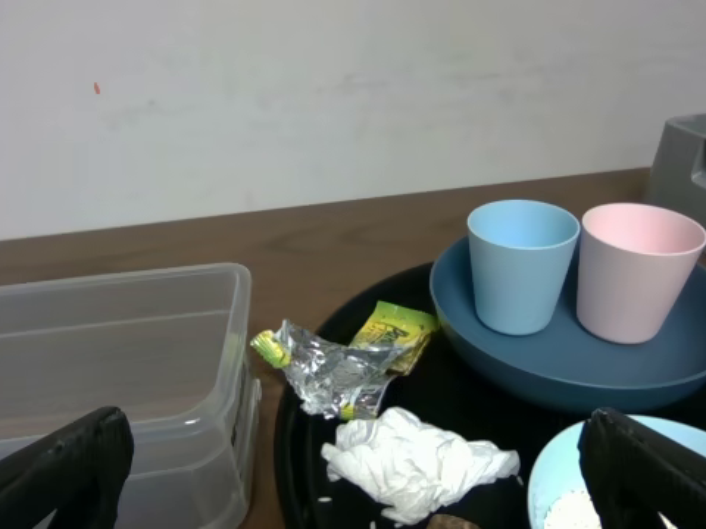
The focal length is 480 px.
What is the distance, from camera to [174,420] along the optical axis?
0.652 feet

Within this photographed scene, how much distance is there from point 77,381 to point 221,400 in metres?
0.177

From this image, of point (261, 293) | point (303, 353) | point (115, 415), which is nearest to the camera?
point (115, 415)

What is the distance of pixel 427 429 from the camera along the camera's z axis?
0.892 feet

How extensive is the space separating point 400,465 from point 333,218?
369 mm

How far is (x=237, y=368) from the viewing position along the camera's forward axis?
8.91 inches

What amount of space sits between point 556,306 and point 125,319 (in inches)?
12.27

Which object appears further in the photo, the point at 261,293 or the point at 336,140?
the point at 336,140

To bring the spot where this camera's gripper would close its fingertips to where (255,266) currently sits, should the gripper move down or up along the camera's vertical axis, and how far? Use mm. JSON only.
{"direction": "up", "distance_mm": 32}

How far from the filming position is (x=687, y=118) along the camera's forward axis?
1.606 feet

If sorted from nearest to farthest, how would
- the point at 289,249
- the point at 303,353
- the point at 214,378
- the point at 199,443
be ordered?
the point at 199,443, the point at 303,353, the point at 214,378, the point at 289,249

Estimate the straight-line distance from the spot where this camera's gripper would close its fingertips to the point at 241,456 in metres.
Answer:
0.172

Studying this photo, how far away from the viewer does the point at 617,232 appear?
0.341 m

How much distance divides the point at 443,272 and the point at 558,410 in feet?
0.446

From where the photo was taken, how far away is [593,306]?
336 millimetres

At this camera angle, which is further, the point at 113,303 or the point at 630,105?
the point at 630,105

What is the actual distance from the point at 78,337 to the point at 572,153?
589 mm

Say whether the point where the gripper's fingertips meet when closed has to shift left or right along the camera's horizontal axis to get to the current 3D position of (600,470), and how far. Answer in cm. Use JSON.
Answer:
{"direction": "right", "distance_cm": 4.6}

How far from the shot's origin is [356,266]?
47.5cm

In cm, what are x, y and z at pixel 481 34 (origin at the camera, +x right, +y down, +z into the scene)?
(14.6, -26.0, 53.5)

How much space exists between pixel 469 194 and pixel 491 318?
286mm

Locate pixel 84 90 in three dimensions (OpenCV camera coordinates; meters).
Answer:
(-0.292, -0.190, 0.520)

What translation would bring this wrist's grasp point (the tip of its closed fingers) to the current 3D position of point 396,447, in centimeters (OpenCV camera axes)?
(2.3, 6.4, 15.9)

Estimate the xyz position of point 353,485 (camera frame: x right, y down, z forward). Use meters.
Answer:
(0.001, 0.123, 0.263)

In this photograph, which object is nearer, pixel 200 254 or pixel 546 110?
pixel 200 254

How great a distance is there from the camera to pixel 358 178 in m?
0.602

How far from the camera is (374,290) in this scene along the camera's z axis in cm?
40.5
